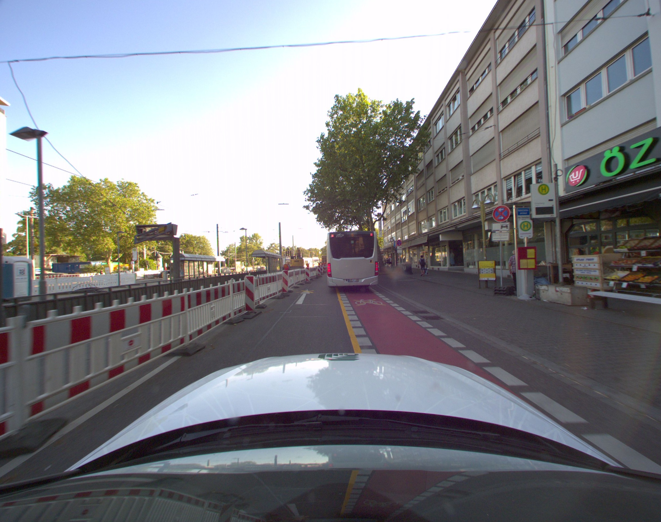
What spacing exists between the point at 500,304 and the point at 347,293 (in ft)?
20.4

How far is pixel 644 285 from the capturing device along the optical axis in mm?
8078

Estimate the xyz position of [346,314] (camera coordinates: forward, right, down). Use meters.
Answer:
(7.38, 0.36, 1.61)

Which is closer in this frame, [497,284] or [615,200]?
[615,200]

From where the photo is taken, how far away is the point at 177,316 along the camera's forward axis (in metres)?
4.13

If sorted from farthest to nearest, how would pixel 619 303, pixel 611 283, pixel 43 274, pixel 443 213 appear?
pixel 443 213 → pixel 611 283 → pixel 619 303 → pixel 43 274

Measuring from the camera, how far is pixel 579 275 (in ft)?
30.8

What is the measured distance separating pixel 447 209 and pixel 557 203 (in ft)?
49.8

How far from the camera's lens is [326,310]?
782cm

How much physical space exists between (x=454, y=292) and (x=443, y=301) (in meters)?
2.16

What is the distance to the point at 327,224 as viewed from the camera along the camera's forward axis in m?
38.8

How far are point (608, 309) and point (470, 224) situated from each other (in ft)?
38.6

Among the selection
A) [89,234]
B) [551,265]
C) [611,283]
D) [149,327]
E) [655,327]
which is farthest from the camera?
[89,234]

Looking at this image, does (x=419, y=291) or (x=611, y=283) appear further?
(x=419, y=291)

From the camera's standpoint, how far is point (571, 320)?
5.71 m

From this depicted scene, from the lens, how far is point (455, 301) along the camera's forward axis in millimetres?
8752

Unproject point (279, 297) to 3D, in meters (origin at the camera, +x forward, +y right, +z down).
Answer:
(10.71, -2.40, 1.60)

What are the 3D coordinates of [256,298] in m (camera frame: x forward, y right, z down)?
(8.06, -2.55, 1.24)

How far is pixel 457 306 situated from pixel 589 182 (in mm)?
5796

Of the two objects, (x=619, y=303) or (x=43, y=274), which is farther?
(x=619, y=303)

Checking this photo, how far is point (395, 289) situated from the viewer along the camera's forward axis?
13.3 m

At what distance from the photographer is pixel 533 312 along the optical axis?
6614 millimetres

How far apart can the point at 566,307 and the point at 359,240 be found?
295 inches
